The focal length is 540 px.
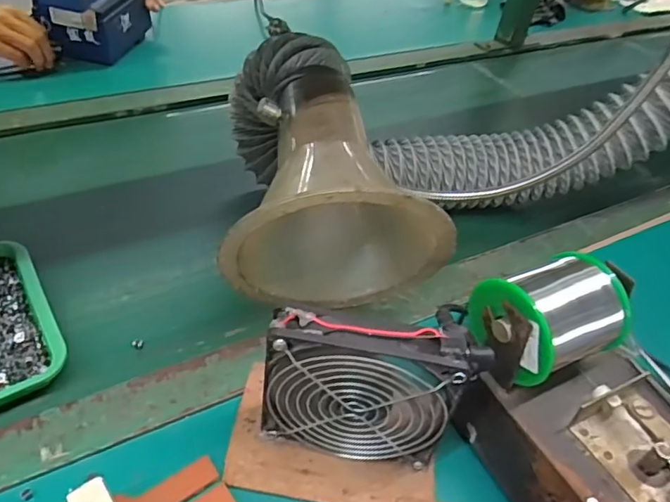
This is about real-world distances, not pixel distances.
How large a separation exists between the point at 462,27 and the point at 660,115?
68.7 cm

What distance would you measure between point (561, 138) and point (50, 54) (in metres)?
0.679

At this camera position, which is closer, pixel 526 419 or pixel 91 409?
pixel 526 419

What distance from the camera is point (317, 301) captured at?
19.02 inches

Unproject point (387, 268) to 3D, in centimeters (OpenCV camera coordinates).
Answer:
(4.4, 1.4, 46.6)

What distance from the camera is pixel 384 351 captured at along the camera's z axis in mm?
323

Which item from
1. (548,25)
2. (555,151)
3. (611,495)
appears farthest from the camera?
(548,25)

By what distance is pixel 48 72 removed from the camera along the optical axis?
761mm

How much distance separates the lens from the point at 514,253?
0.579 m

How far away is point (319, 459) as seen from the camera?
395 mm

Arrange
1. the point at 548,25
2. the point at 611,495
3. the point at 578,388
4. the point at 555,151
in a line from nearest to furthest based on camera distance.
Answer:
1. the point at 611,495
2. the point at 578,388
3. the point at 555,151
4. the point at 548,25

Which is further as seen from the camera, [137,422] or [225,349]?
[225,349]

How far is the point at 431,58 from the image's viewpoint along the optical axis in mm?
936

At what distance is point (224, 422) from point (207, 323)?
0.350ft

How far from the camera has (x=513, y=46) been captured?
39.26 inches

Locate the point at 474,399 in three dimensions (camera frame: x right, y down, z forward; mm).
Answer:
(97, 104, 395)

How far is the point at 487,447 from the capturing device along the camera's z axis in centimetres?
39.8

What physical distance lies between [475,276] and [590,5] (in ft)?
3.271

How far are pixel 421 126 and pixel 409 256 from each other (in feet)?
1.426

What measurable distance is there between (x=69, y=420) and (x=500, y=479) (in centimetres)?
30.8

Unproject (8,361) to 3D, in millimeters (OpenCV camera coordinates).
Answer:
(-254, 85, 414)

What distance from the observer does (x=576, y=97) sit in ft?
2.808
